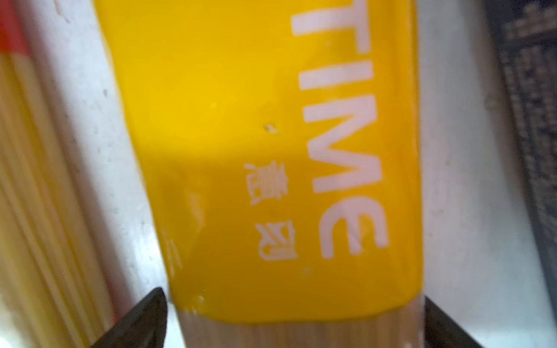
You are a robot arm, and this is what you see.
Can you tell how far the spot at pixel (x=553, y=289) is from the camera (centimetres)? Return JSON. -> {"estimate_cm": 9.0}
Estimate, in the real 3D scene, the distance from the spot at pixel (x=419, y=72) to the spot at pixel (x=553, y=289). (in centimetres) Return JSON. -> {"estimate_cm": 8.6}
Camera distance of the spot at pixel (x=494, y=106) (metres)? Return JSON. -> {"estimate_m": 0.080}
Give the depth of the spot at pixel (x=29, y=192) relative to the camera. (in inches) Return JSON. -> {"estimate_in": 3.1}
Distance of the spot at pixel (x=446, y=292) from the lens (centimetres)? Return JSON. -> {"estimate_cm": 9.9}
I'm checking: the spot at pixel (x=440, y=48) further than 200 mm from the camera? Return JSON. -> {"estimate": false}
